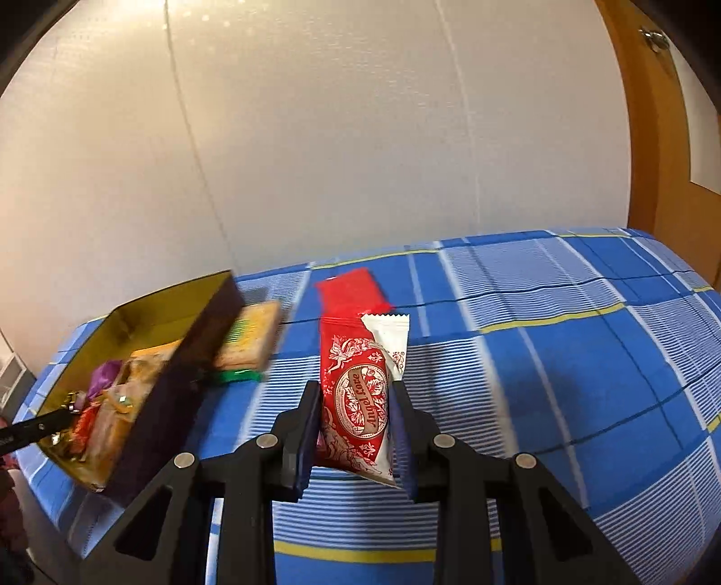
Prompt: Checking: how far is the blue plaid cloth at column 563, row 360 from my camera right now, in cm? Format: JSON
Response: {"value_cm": 16.1}

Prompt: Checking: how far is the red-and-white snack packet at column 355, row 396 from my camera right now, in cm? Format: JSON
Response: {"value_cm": 11.6}

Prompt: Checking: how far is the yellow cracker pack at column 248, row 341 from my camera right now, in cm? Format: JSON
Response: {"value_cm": 23.7}

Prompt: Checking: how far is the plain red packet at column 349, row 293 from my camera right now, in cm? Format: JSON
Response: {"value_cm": 27.1}

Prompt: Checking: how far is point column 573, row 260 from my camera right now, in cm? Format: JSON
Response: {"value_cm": 25.0}

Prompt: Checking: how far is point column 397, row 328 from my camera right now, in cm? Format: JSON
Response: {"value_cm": 14.2}

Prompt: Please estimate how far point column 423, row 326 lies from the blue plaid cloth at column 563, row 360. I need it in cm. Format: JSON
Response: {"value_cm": 12.1}

